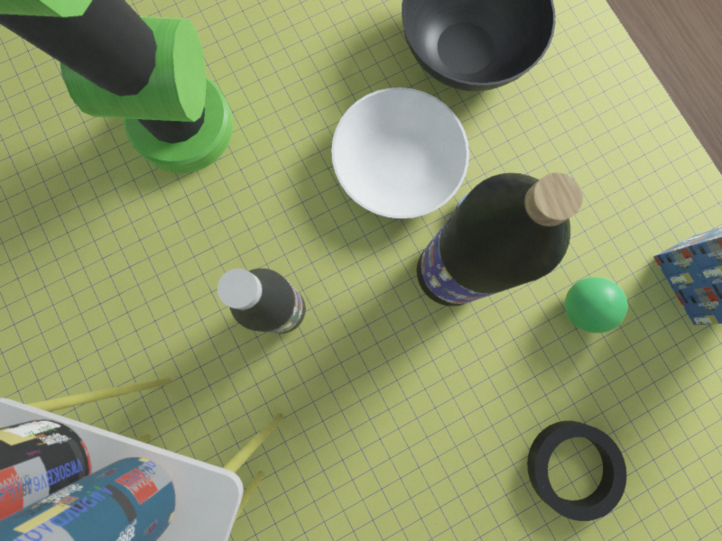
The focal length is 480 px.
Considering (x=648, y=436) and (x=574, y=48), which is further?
(x=574, y=48)

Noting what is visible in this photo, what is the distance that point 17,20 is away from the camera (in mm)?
306

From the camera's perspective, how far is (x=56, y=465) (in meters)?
0.260

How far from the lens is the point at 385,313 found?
58.8 centimetres

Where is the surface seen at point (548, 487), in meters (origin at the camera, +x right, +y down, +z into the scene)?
(0.212, 0.246, 0.539)

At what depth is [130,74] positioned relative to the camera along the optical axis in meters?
0.420

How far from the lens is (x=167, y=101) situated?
1.510 feet

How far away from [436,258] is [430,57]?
1.056 feet

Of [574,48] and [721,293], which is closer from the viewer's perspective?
[721,293]

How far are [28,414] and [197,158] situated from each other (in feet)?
1.182

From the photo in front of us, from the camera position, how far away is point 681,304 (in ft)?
1.957

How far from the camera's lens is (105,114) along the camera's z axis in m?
0.485

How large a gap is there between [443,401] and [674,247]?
34.4 centimetres

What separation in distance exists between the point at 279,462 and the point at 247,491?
3.22 inches

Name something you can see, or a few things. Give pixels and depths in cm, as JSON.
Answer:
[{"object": "ball", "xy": [596, 305], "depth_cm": 53.1}, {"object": "bowl", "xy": [400, 152], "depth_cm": 61.6}, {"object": "bottle", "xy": [262, 300], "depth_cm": 38.7}]

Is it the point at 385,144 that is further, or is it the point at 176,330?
the point at 385,144

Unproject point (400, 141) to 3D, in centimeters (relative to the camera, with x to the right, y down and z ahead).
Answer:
(5.1, -16.8, 61.8)

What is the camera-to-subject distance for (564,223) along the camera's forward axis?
1.059 ft
